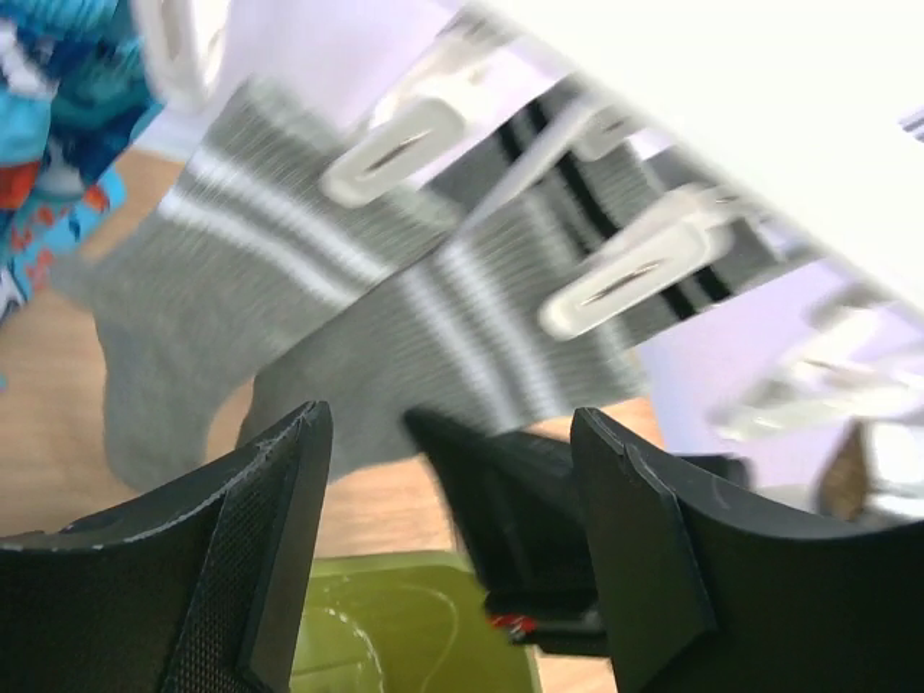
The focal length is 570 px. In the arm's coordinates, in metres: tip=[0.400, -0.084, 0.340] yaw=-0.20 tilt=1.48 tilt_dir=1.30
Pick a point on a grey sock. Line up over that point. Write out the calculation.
Grey sock: pixel (448, 338)
Spot straight below the gripper: (122, 590)
Offset right in the picture ≈ 0.016 m
Offset up in the picture ≈ 0.043 m
Picture right, in the arm's axes = (cos(yaw), sin(yaw)) = (cos(-0.20), sin(-0.20)) = (0.980, -0.199)
Picture up, in the arm's axes = (-sin(yaw), cos(yaw)) = (0.199, 0.980)
Move = offset right * picture right + offset up * picture up = 0.016 * (0.980, -0.199) + 0.043 * (0.199, 0.980) = (0.024, 0.039) m
New position = tip + move = (0.400, -0.084) + (0.024, 0.039) = (0.424, -0.045) m
Length of the move = sqrt(0.024^2 + 0.039^2) = 0.046 m
Lined up to begin with (within 0.02 m)? 0.046 >= 0.02, so no
